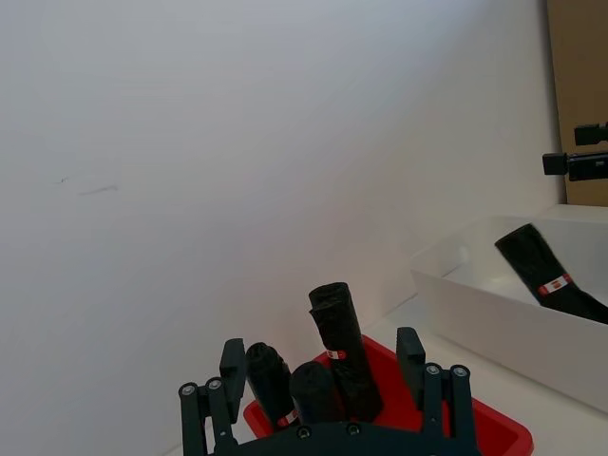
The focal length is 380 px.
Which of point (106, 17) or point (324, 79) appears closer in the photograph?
point (106, 17)

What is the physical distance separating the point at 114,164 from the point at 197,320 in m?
0.218

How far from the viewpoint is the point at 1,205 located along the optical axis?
0.382 m

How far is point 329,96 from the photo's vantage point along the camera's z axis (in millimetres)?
549

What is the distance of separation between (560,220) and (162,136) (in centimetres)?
53.4

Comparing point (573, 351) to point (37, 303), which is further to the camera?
point (37, 303)

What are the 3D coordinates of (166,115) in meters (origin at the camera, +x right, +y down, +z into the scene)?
(-0.168, -0.129, 0.449)

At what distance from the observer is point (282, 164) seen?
52.4cm

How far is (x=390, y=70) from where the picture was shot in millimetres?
595

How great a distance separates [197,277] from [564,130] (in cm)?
78.7

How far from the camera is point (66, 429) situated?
42.6cm

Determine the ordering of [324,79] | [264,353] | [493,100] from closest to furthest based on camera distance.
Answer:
1. [264,353]
2. [324,79]
3. [493,100]

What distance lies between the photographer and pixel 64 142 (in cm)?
40.3

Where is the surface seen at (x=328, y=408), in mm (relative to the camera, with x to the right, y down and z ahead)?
(17, 142, 284)

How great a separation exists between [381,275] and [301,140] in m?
0.262

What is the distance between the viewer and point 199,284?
19.10 inches

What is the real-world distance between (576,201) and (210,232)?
2.563 ft

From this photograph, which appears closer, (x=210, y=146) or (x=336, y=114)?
(x=210, y=146)

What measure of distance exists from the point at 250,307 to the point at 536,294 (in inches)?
13.68

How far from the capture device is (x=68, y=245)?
0.413 metres

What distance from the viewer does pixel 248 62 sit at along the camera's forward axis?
0.489m

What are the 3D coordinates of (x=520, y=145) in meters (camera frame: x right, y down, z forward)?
(0.438, -0.157, 0.761)

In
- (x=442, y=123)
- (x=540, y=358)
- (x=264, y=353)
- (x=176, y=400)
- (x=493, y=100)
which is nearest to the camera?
(x=264, y=353)
